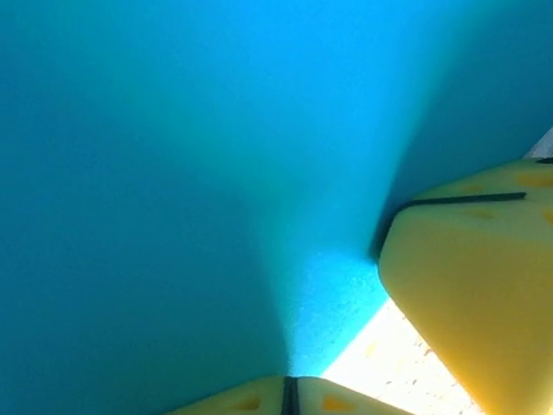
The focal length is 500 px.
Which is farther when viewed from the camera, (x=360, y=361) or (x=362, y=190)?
(x=360, y=361)

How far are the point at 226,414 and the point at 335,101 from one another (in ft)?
0.16

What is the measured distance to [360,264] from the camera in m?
0.09

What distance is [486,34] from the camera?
3.36 inches

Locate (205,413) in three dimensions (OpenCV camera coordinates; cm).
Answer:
(-1.0, 3.0, 7.3)

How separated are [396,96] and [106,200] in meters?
0.05

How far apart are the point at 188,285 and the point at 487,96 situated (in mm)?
66

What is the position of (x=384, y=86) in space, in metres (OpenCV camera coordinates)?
(0.016, -0.018, 0.075)

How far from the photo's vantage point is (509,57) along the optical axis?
9.3 centimetres

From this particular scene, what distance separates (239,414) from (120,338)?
2.2 cm

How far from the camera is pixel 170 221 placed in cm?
6.2

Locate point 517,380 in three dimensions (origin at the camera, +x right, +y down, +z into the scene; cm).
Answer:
(3.5, 2.5, 7.2)

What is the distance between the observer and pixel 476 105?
0.09 meters

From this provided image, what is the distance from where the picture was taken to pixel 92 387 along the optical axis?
2.54 inches

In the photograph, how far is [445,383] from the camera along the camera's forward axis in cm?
14.6

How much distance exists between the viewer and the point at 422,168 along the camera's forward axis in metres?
0.09

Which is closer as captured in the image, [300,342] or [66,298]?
[66,298]

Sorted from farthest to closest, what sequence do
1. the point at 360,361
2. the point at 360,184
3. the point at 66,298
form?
the point at 360,361
the point at 360,184
the point at 66,298

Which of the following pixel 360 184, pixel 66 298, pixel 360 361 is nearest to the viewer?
pixel 66 298

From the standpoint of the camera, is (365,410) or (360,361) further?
(360,361)

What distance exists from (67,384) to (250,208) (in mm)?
32

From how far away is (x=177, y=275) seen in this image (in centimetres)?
6.6
